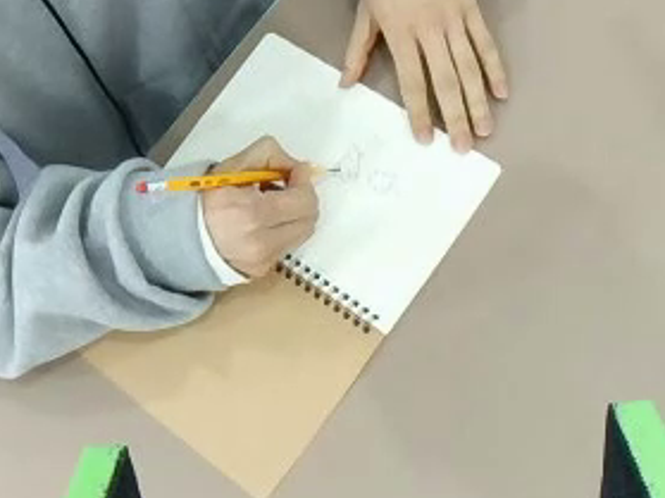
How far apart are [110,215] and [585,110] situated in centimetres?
33.3

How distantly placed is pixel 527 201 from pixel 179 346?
0.861ft

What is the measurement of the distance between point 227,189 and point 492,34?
0.22 meters

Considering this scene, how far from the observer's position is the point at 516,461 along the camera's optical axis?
1.772 ft

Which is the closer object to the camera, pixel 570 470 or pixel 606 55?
pixel 570 470

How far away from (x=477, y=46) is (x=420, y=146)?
8.1 centimetres

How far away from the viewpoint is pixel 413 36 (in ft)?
1.91

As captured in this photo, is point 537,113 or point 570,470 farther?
point 537,113

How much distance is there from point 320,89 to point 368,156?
0.06 metres

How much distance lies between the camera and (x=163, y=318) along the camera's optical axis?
573 millimetres

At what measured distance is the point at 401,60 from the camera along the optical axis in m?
0.58

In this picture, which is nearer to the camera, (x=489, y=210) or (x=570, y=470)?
(x=570, y=470)

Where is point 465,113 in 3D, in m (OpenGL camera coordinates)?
(0.093, 0.094, -0.589)

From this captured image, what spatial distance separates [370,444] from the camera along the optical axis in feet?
1.84

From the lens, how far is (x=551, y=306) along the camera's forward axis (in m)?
0.56

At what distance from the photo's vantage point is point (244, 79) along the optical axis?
0.64m

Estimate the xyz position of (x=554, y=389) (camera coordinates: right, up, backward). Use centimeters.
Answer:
(14.4, -9.3, -54.5)

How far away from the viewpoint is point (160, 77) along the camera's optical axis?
695 mm

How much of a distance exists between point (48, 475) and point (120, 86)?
0.31 metres

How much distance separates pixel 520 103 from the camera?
1.948ft

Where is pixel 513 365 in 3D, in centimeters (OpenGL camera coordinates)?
(11.9, -7.7, -55.5)
